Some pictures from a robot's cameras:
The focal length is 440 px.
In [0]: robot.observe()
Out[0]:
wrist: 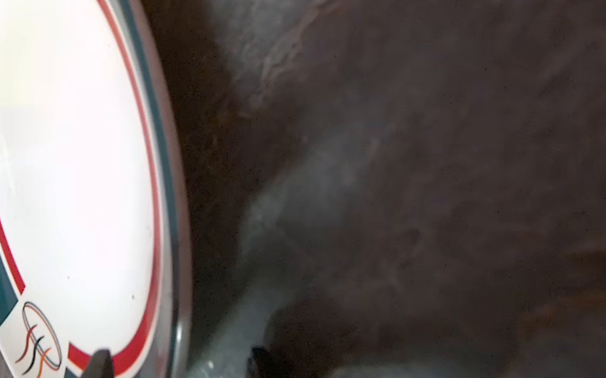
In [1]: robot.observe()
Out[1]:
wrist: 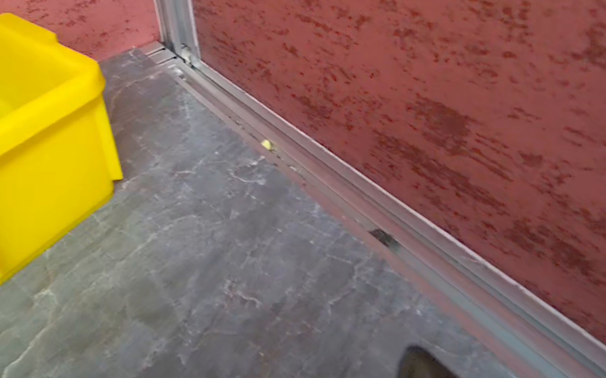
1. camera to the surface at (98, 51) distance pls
approx. 18.3 inches
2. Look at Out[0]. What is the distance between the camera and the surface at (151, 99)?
approx. 2.9 inches
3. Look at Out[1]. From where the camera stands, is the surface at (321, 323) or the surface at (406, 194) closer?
the surface at (321, 323)
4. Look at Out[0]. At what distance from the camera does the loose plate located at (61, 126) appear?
approx. 4.9 inches
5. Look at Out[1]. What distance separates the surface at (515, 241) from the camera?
approx. 12.3 inches
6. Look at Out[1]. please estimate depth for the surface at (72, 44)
approx. 17.3 inches
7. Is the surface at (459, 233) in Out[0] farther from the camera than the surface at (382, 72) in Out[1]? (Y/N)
N
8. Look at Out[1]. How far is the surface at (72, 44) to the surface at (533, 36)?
approx. 16.5 inches
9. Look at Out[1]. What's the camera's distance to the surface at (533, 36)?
approx. 9.6 inches
